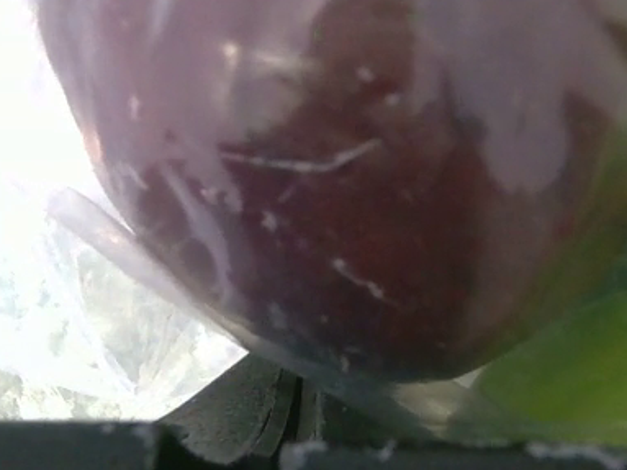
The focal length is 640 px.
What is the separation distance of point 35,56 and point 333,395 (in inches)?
4.08

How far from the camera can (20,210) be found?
165 mm

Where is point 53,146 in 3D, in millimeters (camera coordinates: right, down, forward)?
(-61, -21, 153)

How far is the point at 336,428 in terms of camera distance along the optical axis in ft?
0.258

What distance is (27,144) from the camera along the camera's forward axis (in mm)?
155

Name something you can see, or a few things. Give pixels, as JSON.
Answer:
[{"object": "zip-top bag", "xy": [130, 254]}]

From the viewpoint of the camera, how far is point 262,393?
0.299ft

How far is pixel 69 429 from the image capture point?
3.4cm

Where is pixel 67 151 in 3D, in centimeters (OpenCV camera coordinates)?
(-5.7, -2.0, 15.2)

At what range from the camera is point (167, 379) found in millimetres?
176

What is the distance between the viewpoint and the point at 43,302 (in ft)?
0.580

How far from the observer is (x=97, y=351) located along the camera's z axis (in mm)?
179
